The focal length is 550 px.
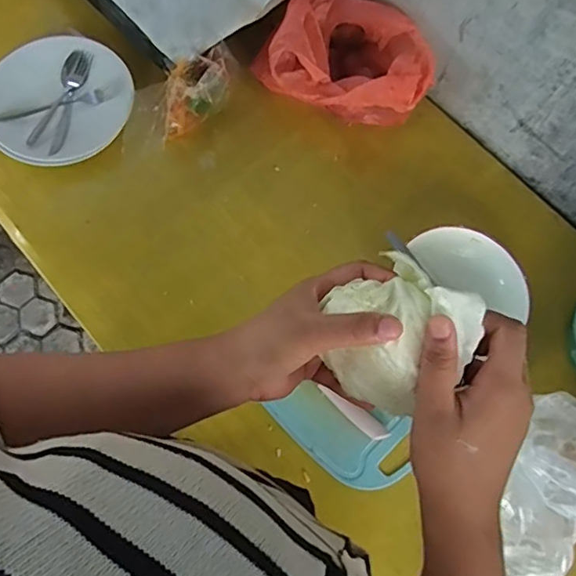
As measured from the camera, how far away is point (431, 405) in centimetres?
33.6

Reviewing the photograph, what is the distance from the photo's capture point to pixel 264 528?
26.9 centimetres

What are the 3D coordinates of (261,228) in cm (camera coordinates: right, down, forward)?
(-3.6, -8.0, 73.8)

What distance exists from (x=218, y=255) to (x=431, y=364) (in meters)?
0.436

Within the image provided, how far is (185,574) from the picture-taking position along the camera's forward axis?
227 millimetres

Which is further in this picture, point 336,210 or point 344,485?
point 336,210

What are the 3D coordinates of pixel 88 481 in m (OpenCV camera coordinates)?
(-0.089, 0.086, 0.244)

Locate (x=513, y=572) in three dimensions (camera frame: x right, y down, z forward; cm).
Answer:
(23.6, 29.8, 60.0)

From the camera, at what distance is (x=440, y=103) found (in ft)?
2.791

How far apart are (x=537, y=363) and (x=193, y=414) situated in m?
0.532

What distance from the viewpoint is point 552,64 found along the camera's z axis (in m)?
0.657

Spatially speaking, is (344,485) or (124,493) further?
(344,485)

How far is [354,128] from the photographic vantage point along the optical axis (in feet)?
2.634

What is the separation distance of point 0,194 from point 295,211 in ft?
1.318

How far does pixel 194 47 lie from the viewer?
717mm

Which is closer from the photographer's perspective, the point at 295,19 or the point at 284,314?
the point at 284,314

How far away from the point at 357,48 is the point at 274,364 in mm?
609

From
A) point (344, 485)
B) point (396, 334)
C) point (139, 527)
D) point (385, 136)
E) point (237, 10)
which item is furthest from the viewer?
point (385, 136)

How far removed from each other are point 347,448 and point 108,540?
46.7 centimetres

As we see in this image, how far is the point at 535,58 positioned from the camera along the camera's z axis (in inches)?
26.25

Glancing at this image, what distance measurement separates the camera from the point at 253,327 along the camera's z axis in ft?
1.211

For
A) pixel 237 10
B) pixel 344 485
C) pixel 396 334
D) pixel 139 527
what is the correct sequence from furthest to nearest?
pixel 237 10 → pixel 344 485 → pixel 396 334 → pixel 139 527

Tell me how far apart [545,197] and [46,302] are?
1202mm
